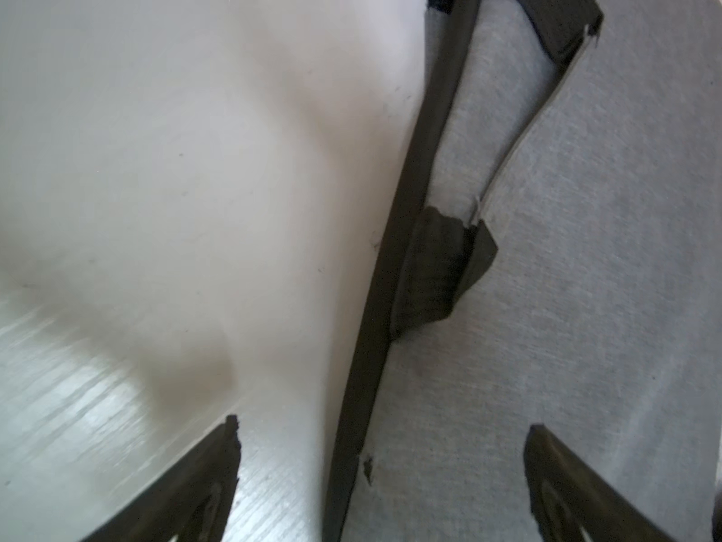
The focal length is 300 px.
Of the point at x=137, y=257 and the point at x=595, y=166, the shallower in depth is the point at x=137, y=257.
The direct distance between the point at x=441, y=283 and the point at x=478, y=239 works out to 2.2 cm.
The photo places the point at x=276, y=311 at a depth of 12.2 cm.
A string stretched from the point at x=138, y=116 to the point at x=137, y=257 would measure 4.4 cm.
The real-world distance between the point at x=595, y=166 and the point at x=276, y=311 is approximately 15.7 cm.
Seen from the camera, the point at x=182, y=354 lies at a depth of 11.1 cm.
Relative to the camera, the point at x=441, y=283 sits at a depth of 11.7 cm.
